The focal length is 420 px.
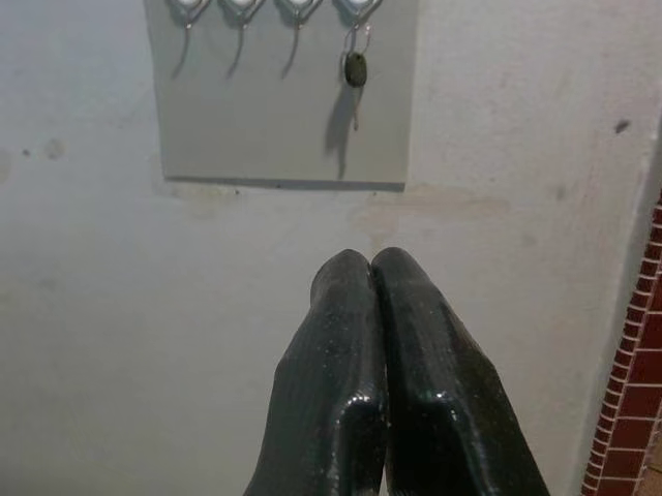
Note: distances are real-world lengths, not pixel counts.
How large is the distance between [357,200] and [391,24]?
0.187 metres

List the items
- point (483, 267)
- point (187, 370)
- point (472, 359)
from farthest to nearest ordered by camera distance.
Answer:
point (187, 370) > point (483, 267) > point (472, 359)

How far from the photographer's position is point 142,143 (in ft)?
1.611

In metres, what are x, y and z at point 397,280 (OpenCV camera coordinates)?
(0.012, 0.007, 0.079)

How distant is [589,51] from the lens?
0.422 metres

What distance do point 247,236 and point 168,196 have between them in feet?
0.352

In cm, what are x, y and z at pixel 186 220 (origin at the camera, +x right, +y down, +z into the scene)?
(-17.9, -2.7, 51.5)

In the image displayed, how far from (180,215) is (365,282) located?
47.7cm

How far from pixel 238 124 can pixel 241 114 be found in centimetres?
1.2

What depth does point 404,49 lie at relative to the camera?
432mm

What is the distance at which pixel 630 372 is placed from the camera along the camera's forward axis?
0.488 metres

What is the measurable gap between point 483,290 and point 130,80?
47.8cm

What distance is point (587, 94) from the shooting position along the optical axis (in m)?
0.434

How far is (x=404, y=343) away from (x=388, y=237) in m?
0.435

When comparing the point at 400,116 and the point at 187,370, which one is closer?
the point at 400,116

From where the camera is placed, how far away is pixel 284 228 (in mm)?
505

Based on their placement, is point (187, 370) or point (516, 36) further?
point (187, 370)

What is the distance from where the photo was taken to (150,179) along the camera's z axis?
0.503 metres

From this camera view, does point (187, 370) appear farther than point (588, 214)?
Yes

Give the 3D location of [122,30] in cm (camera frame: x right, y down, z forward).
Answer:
(-22.9, -23.3, 45.7)

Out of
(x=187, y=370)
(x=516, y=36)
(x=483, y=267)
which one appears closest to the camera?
(x=516, y=36)

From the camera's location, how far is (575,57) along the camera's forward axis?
425 millimetres

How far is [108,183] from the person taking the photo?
510 millimetres
